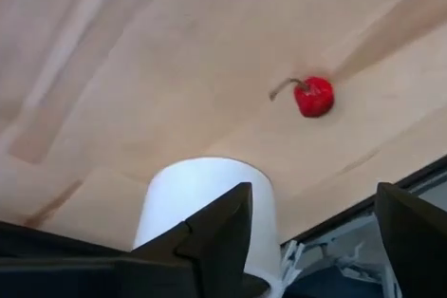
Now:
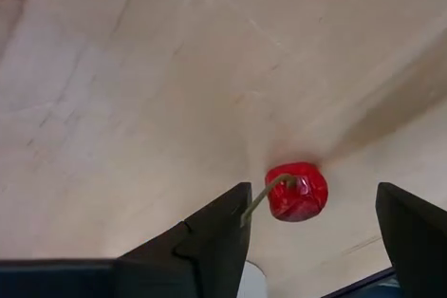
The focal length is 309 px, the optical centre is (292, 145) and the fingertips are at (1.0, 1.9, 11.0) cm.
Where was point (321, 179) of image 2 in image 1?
[329, 89]
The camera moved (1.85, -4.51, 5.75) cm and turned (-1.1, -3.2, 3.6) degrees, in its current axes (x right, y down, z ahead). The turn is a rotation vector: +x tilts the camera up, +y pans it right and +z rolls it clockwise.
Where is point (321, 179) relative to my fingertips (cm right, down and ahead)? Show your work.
In image 1: (329, 89)
Lens distortion: small
With the camera's turn undone = (329, 89) rotated by (1.1, 3.2, -3.6) degrees = (343, 80)
Shift in y = 80 - 179 = -99 px
Pixels from centre = 80 - 145 = -65 px
Depth = (focal length * move down - pixels from centre * move ahead) / shift = (309 * (-4.51) - (-65) * 5.75) / (-99) = (-1393.59 - (-373.75)) / (-99) = -1019.84 / (-99) = 10.3 cm
Right of the camera = (x - centre x) * depth / focal length = (321 - 292) * 10.3 / 309 = 1.0 cm
Down from the camera = (y - centre y) * depth / focal length = (179 - 145) * 10.3 / 309 = 1.1 cm
From the fingertips = (right, down, depth) - fingertips = (1.0, 1.1, 10.3) - (1.0, 1.9, 11.0) = (0.0, -0.8, -0.7) cm
Would closing now pinch that exact spot? yes
